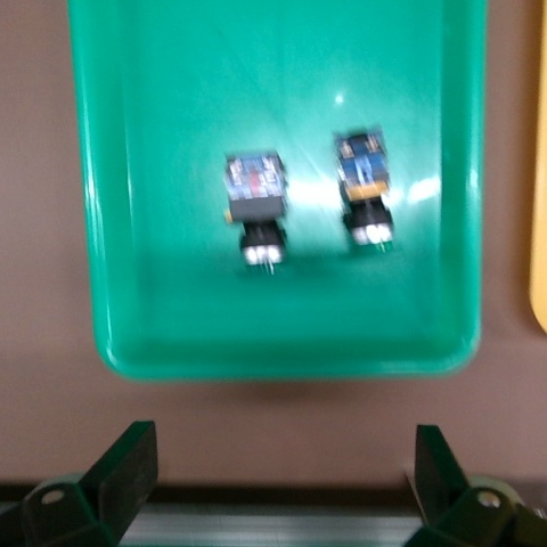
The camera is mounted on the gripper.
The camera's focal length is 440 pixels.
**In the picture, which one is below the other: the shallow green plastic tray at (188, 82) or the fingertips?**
the fingertips

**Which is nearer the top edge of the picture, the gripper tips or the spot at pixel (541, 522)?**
the gripper tips

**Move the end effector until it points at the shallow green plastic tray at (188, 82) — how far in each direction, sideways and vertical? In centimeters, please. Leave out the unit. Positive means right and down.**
-7.5, -17.2

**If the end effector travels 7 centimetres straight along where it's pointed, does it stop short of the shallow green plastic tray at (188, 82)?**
yes

